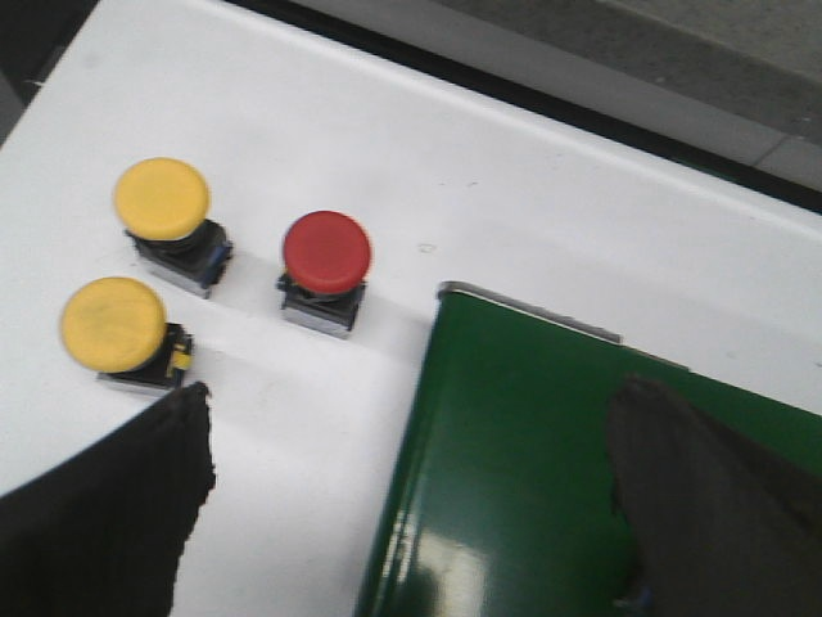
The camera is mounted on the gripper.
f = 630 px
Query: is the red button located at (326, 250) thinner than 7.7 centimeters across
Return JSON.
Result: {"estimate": true}
